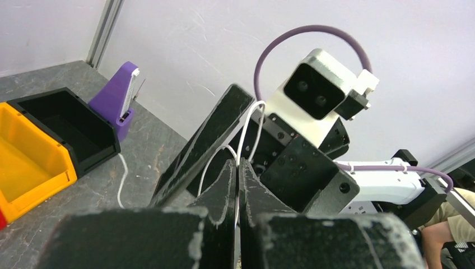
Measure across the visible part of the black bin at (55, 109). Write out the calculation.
Physical span ≈ 18.8 cm
Edges: (40, 93), (105, 161)
Span in pixels = sqrt((105 - 40)^2 + (161 - 93)^2) = 94 px
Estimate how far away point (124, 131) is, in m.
0.627
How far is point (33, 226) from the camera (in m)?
0.404
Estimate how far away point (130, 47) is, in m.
0.751
